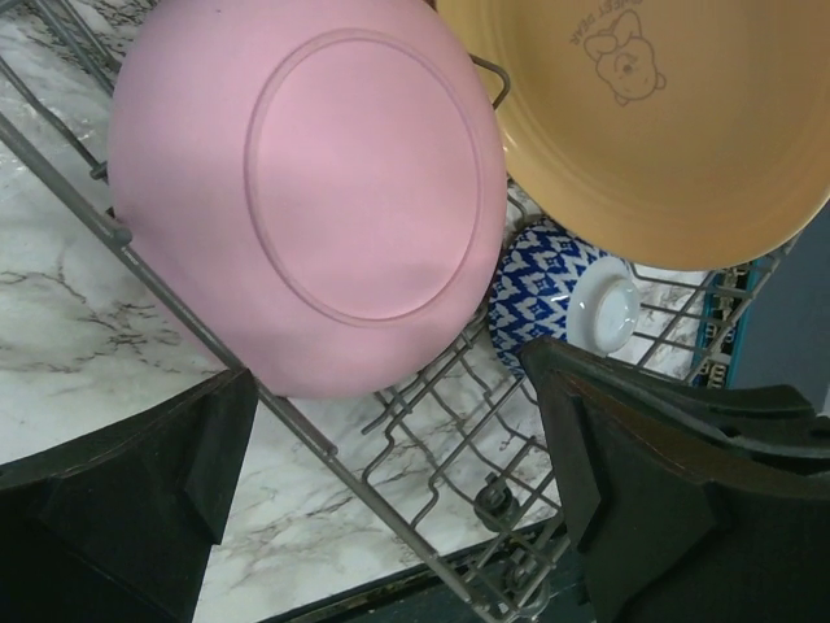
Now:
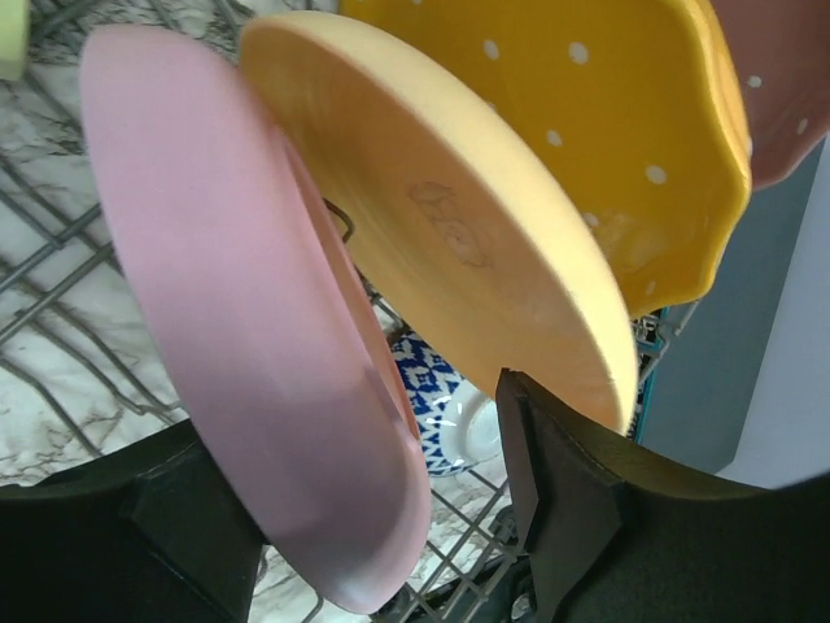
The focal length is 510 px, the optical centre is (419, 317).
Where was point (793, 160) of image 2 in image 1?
out of view
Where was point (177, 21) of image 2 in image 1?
out of view
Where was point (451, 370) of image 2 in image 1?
[579, 254]
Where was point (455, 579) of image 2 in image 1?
[542, 521]
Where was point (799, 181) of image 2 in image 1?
out of view
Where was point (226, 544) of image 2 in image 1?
on the gripper
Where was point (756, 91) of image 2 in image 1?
out of view
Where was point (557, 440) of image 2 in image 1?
on the gripper
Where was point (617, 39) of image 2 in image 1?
out of view
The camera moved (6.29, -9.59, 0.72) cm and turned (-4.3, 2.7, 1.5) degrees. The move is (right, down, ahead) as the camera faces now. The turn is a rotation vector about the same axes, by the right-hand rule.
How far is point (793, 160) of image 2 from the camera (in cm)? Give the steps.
Same point in image 1: out of view, so can't triangulate
Depth by eye ~ 23.0 cm
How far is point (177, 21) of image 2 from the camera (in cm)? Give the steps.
Same point in image 1: out of view, so can't triangulate
Depth by eye ~ 21.4 cm
